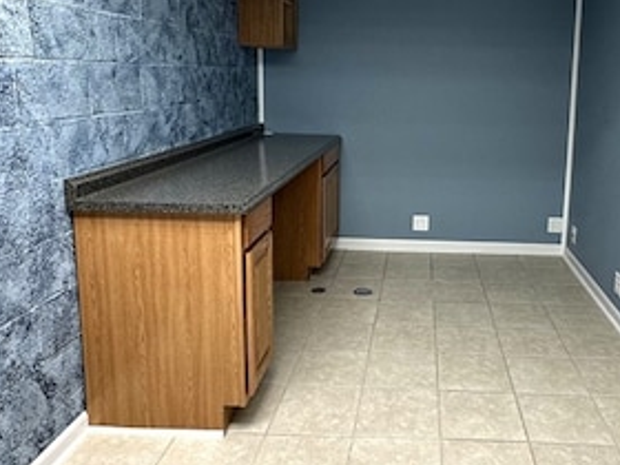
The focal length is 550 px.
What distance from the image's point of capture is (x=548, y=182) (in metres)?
3.95

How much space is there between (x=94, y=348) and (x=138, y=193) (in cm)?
60

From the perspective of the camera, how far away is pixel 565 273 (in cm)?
375

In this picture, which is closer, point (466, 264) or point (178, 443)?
point (178, 443)

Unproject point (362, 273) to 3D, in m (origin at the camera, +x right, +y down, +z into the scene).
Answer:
(0.41, 0.26, 3.92)

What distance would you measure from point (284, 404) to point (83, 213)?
1103 millimetres

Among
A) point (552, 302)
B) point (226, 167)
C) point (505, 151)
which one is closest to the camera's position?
point (226, 167)

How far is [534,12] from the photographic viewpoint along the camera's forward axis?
3640 millimetres

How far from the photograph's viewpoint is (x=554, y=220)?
158 inches

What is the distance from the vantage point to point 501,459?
79.8 inches

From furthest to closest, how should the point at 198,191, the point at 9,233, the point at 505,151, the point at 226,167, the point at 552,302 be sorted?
the point at 505,151, the point at 552,302, the point at 226,167, the point at 198,191, the point at 9,233

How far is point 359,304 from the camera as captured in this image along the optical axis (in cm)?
342

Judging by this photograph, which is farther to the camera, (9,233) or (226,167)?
(226,167)

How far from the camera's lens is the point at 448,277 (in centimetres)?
377

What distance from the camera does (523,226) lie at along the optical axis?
13.4 feet

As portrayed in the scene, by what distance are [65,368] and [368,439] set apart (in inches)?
44.1

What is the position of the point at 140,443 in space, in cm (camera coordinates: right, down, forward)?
(-58, 76, 232)

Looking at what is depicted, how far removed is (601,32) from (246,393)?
117 inches

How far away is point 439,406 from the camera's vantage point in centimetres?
236

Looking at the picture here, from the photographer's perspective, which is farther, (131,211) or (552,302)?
(552,302)

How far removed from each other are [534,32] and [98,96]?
9.86 ft

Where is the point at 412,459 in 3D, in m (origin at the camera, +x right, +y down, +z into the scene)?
(0.40, 0.80, 2.07)

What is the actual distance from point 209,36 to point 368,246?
2.03m
